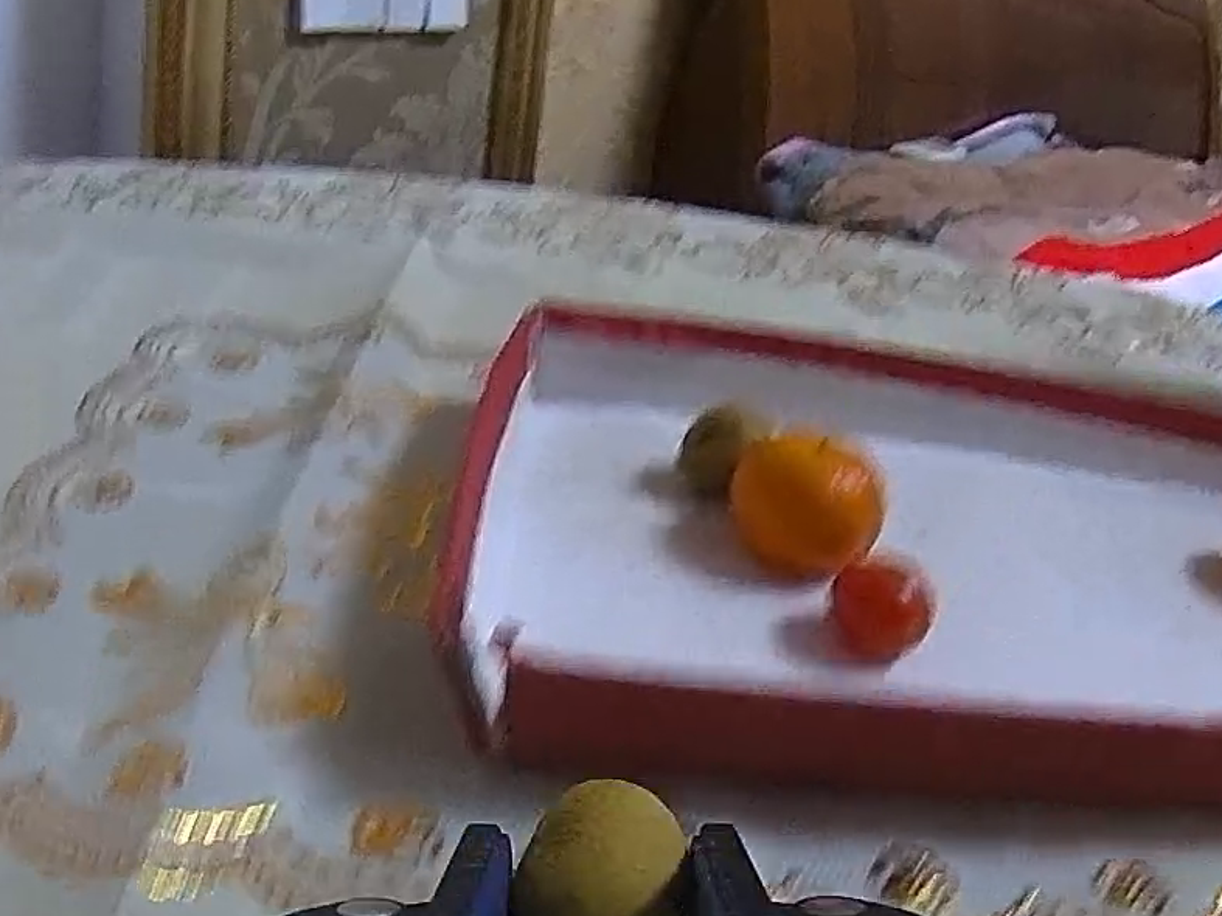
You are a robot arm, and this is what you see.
Operator: If the smaller orange at pixel (803, 491) drifted to the right in the image and the small tan round fruit at pixel (595, 904) didn't move, would the two get closer horizontally?
Robot: No
Operator: Would denying that the small tan round fruit at pixel (595, 904) is to the left of the smaller orange at pixel (803, 491) be a mistake?
Robot: Yes
